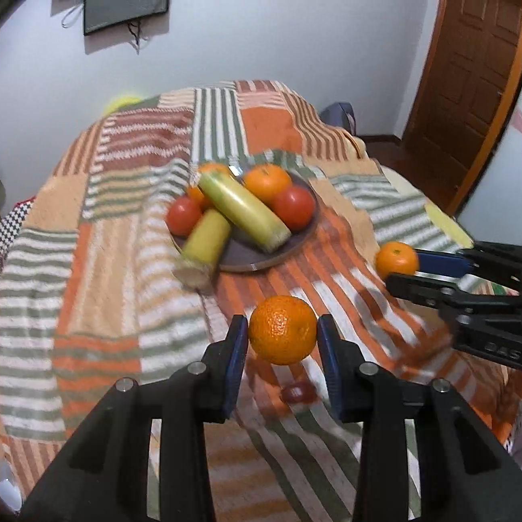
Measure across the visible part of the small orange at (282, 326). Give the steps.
Real size ≈ 3.5 cm
Edge pixels: (282, 295), (282, 365)
Size in pixels = 365 − 295 = 70 px
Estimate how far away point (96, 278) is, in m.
0.234
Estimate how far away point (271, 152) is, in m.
0.410
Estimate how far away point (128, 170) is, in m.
0.337
